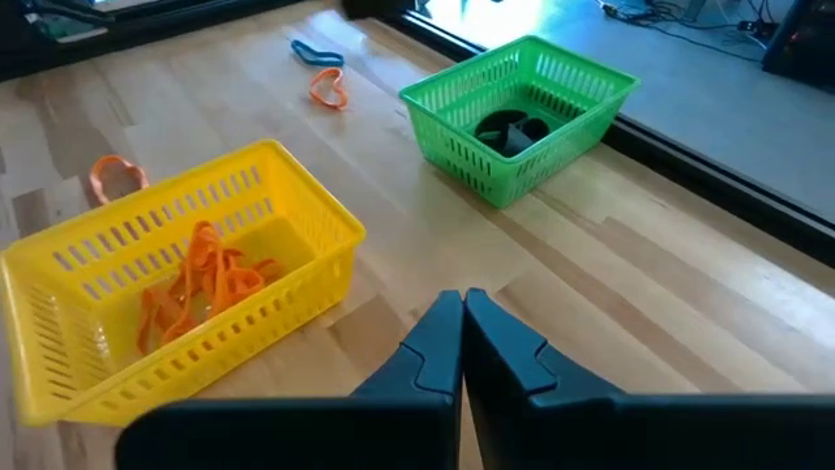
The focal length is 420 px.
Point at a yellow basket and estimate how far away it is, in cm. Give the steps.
Position in the image: (80, 281)
Edges: (135, 192), (216, 380)
Apparent size = √((216 − 135)² + (380 − 192)²) = 205 px
Real size ≈ 11.5 cm
Distance = focal length × real size / apparent size = 420 × 11.5 / 205 = 23.6 cm
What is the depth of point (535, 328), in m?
0.243
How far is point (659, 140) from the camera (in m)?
0.333
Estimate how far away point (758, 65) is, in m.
2.177
